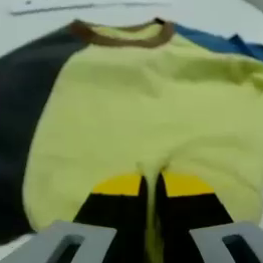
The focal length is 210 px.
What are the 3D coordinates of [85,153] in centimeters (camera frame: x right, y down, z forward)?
(-2.8, 1.5, 12.9)

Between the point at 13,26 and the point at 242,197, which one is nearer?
the point at 242,197

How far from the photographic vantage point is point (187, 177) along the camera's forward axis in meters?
0.11

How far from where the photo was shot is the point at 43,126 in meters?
0.13

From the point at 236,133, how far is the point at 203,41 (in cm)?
17.2

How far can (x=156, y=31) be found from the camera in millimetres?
239

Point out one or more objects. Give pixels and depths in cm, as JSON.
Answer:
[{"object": "brown collar", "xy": [122, 33], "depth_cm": 21.7}]

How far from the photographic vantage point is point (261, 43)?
1.090 feet

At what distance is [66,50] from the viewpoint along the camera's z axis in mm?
182

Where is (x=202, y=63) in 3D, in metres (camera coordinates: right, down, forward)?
(0.072, -0.067, 0.201)

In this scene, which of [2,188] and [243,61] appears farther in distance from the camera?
[243,61]

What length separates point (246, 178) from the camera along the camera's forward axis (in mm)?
109

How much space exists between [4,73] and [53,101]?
0.181ft

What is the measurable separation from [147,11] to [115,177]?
10.94 inches

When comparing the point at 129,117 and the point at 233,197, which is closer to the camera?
the point at 233,197

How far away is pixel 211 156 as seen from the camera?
0.12 meters

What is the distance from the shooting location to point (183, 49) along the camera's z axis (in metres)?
0.21

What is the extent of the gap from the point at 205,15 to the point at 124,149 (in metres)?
0.34
